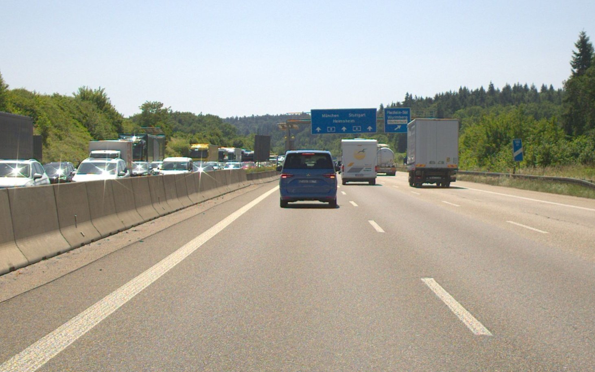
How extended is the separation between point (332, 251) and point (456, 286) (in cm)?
640

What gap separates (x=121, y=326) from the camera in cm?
1279

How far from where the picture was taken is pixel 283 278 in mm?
17849

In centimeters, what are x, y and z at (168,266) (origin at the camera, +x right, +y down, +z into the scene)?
(-182, 113, 1970)

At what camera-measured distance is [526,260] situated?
68.9ft

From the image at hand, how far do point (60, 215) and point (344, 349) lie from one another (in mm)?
12747

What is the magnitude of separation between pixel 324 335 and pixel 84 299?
12.6 feet

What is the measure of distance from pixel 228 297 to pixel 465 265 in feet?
19.0

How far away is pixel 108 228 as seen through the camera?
89.7ft

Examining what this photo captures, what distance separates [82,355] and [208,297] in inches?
181

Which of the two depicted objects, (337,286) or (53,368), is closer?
(53,368)

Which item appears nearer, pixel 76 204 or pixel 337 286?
pixel 337 286

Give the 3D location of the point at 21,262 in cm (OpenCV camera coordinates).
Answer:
(-382, 106, 1942)

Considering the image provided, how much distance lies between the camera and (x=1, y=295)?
15.5m

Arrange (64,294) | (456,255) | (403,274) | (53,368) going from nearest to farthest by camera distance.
(53,368)
(64,294)
(403,274)
(456,255)

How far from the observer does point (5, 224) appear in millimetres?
19331

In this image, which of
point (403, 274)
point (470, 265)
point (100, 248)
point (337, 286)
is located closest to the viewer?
point (337, 286)

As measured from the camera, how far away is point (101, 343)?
38.1 feet

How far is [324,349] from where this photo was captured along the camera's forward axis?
11.3 metres

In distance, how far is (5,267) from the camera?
18.3 meters

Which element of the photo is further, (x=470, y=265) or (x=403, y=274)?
(x=470, y=265)

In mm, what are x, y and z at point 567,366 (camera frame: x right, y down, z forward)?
(1981, 1317, 10229)

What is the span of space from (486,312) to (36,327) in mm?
4470
